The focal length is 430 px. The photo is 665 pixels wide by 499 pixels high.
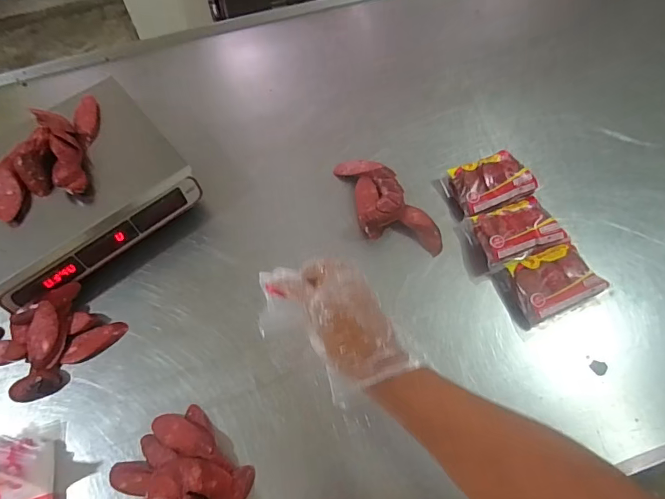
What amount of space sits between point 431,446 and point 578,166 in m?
0.639

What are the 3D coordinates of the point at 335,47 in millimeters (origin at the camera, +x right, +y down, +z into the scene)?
(5, -458, 1013)

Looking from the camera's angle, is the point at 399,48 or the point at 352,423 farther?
the point at 399,48

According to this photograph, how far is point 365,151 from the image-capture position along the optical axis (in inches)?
32.70

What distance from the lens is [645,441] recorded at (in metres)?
0.607

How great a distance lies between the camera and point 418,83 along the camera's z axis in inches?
37.35

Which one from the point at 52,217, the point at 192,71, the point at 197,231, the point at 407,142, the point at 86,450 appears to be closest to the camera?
the point at 86,450

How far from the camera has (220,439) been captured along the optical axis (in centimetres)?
59.4

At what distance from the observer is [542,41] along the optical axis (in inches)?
38.62

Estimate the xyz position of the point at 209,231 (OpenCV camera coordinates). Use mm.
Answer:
(-216, -31, 752)

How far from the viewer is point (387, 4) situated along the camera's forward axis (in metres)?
1.103

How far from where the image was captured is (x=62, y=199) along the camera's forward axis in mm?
669

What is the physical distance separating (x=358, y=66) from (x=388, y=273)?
1.676ft

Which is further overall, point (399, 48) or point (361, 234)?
point (399, 48)

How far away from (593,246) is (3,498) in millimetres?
955

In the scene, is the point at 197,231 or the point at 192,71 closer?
the point at 197,231

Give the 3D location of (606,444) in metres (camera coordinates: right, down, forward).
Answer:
(0.386, 0.277, 0.609)

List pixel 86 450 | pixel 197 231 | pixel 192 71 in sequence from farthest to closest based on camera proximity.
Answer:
pixel 192 71, pixel 197 231, pixel 86 450

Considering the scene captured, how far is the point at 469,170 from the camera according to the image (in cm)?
76.1

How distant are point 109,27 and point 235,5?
36.87 inches

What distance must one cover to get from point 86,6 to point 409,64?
81.79 inches

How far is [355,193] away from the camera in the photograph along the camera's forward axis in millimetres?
783

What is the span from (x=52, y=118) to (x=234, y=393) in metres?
0.521
